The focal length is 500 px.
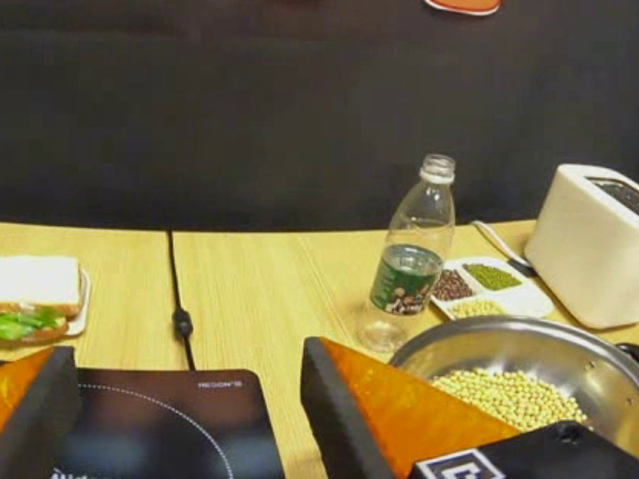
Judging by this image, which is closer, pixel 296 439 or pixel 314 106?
pixel 296 439

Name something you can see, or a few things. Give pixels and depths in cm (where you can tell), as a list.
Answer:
- sandwich (23, 299): 40.8 cm
- water bottle (411, 257)

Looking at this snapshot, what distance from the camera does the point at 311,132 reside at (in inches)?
27.01

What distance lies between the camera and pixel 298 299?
0.58 meters

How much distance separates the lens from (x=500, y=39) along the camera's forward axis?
702 mm

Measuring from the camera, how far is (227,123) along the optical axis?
0.64 metres

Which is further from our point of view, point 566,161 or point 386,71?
point 566,161

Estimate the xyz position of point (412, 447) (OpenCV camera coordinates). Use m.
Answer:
(0.024, 0.054, 0.101)

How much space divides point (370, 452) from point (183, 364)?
378mm

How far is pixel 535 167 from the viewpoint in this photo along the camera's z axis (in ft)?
2.87

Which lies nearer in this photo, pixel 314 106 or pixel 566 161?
pixel 314 106

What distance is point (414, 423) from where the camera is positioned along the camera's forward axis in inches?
4.44

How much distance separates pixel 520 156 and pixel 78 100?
2.459 feet

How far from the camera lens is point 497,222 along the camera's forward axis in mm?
911

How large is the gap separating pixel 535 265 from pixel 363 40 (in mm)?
444

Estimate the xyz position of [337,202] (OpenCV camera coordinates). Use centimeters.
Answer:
(2.9, -6.4, 76.8)

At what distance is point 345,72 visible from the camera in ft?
2.13

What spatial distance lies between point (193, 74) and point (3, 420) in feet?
1.91
